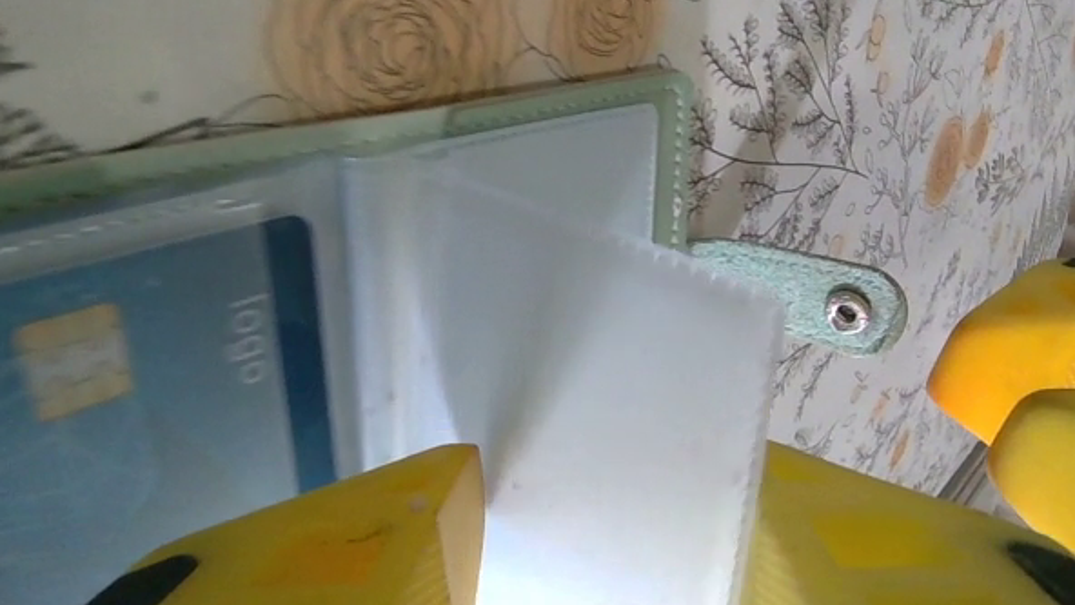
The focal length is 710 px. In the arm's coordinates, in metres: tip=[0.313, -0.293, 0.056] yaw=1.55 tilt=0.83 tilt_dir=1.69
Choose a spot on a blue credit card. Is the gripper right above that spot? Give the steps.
Blue credit card: pixel (146, 396)
Spot straight below the gripper: (600, 474)
Error right in the image ≈ -0.041 m
Error up in the image ≈ 0.019 m
Image right, in the arm's axes = (cos(yaw), sin(yaw)) = (cos(1.55), sin(1.55)) = (0.021, 1.000)
Image up, in the arm's axes = (-sin(yaw), cos(yaw)) = (-1.000, 0.021)
Move = error right × image right + error up × image up = -0.041 × (0.021, 1.000) + 0.019 × (-1.000, 0.021) = (-0.020, -0.041) m
New position = tip + move = (0.313, -0.293) + (-0.020, -0.041) = (0.293, -0.334) m
Length of the move = √((-0.020)² + (-0.041)²) = 0.046 m
Lined up (within 0.02 m)? 0.046 ≥ 0.02, so no
